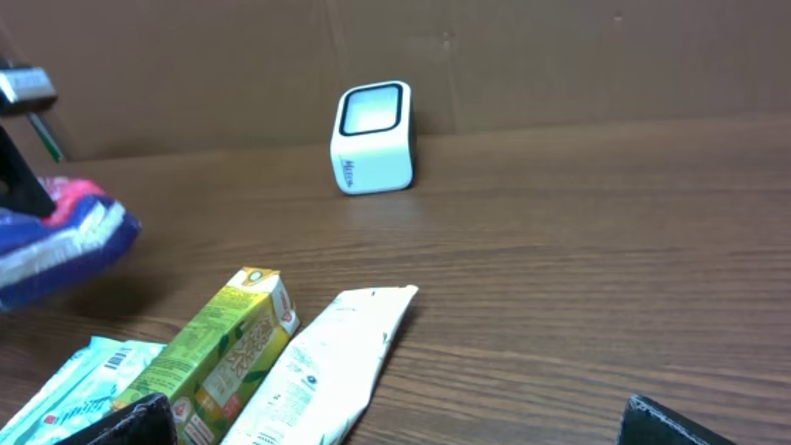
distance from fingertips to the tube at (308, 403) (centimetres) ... 19.1
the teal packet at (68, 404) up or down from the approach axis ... down
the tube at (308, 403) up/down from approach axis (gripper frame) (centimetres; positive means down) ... 12.3
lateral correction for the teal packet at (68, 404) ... left
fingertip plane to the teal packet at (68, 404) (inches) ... 6.7
